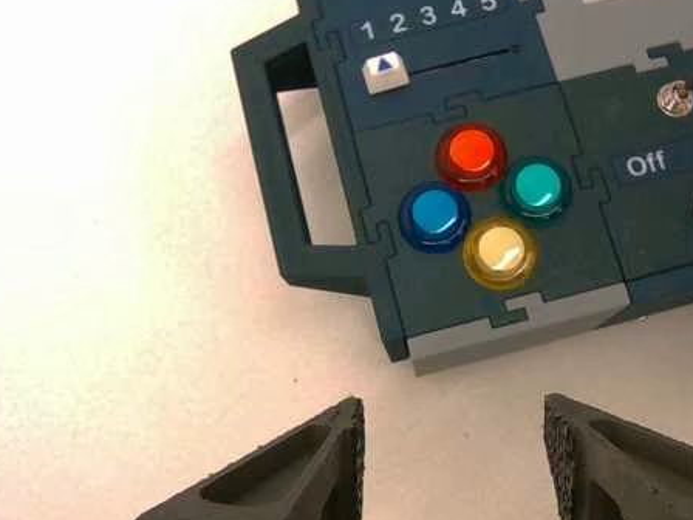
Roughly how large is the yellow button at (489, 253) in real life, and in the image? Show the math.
Actual span ≈ 3.2 cm
Opposite edges: (464, 253), (535, 253)
Span in pixels = 535 − 464 = 71 px
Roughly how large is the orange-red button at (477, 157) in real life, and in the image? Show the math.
Actual span ≈ 3.2 cm
Opposite edges: (436, 157), (506, 157)
Span in pixels = 506 − 436 = 70 px
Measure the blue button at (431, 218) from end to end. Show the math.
Actual span ≈ 3.0 cm
Opposite edges: (401, 218), (469, 218)
Span in pixels = 469 − 401 = 68 px
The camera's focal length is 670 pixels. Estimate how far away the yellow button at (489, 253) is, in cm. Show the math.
Depth = focal length × actual span / span in pixels = 670 × 3.2 / 71 = 30.2 cm
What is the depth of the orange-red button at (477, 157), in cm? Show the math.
Depth = focal length × actual span / span in pixels = 670 × 3.2 / 70 = 30.6 cm
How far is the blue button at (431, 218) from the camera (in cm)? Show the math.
Depth = focal length × actual span / span in pixels = 670 × 3.0 / 68 = 29.6 cm
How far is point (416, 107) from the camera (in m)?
0.317
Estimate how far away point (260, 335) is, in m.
0.389
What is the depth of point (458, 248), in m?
0.303
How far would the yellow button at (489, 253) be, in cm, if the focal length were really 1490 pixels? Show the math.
Depth = focal length × actual span / span in pixels = 1490 × 3.2 / 71 = 67.2 cm
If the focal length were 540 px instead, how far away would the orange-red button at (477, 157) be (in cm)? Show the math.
Depth = focal length × actual span / span in pixels = 540 × 3.2 / 70 = 24.7 cm
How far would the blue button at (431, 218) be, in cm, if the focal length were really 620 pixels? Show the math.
Depth = focal length × actual span / span in pixels = 620 × 3.0 / 68 = 27.4 cm
